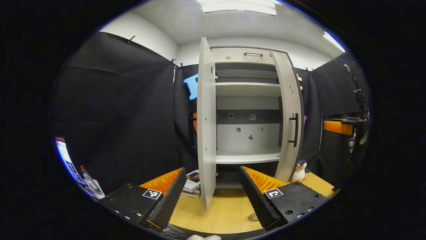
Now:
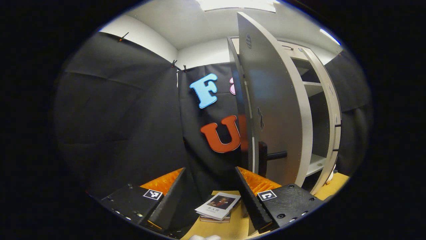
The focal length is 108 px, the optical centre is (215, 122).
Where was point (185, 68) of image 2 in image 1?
[181, 65]
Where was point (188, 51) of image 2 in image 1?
[188, 48]
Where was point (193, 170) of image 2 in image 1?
[179, 150]
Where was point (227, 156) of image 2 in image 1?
hidden
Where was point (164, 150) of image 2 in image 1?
[157, 130]
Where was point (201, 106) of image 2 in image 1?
[190, 97]
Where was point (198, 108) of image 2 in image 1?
[188, 99]
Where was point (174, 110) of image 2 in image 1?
[169, 100]
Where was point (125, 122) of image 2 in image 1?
[130, 107]
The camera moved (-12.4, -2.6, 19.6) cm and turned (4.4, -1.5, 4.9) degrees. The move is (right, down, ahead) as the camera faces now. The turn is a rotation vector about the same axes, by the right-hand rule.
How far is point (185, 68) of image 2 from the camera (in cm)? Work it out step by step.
Same point in image 1: (181, 65)
Lens distortion: too large to triangulate
Estimated depth: about 92.7 cm
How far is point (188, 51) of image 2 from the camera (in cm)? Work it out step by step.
Same point in image 1: (188, 48)
Lens distortion: too large to triangulate
Estimated depth: about 129.7 cm
